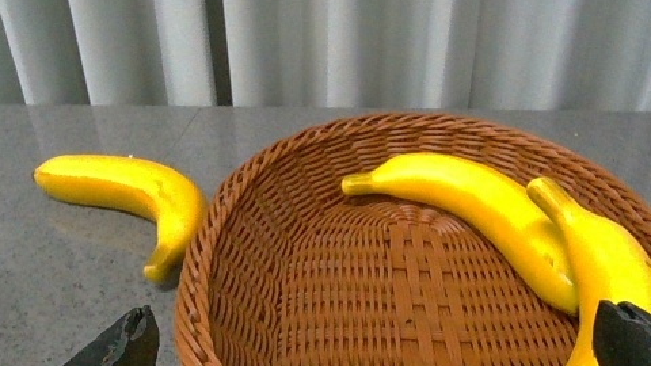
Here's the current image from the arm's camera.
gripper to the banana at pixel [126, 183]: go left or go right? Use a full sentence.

Relative to the end effector, the banana at pixel [126, 183] falls on the left.

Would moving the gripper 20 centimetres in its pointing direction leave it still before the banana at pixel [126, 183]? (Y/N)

Y

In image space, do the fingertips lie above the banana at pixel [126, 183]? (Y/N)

N.

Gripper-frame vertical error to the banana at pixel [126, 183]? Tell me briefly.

The gripper should go 12.5 centimetres down.

